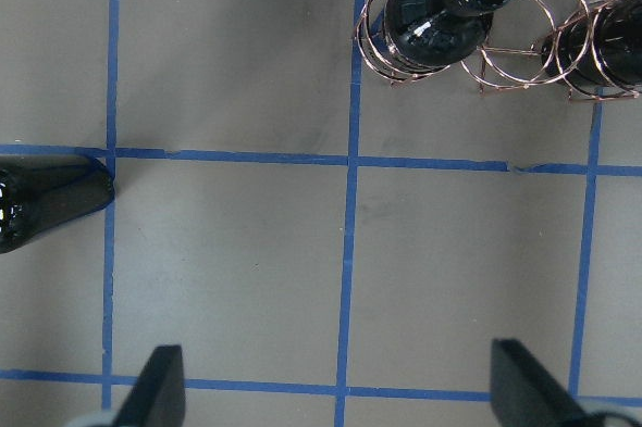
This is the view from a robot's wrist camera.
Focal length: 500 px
the bottle at (4, 200) left/right from fingers: left 22 cm
jaw tips to the bottle at (4, 200) forward along the tool axis: 19 cm
